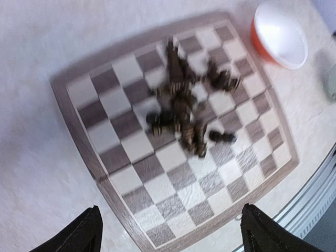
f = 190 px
[request] Determine the left-right offset of the board located at (157, 183) from the fingertips. Report lengths in cm.
[reply] 1.4cm left, approximately.
[request] remaining TCP advance to the board located at (157, 183) (cm)?
[reply] 10.3cm in the pointing direction.
